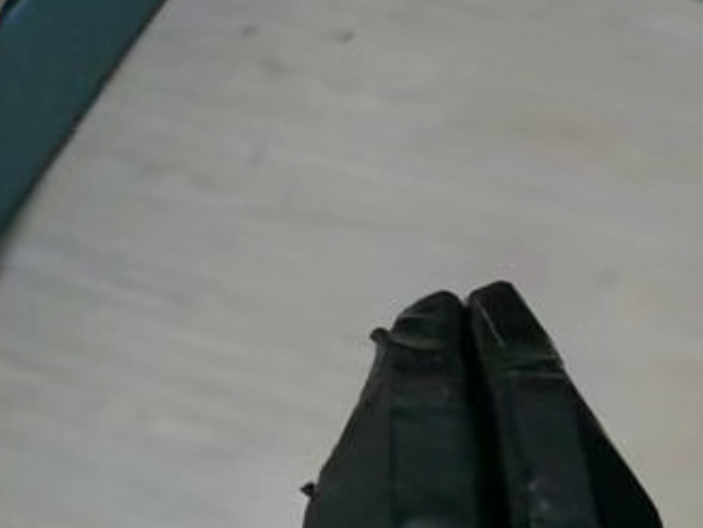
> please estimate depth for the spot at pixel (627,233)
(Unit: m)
0.946 metres.
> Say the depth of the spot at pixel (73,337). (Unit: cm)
About 91.4 centimetres.
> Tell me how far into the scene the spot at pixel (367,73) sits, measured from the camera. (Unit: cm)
Close to 108.9 centimetres.
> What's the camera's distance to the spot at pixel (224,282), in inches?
That's 36.9 inches.
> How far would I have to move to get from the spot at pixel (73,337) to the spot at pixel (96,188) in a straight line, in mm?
Approximately 192 millimetres.
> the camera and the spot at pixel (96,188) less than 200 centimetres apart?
yes
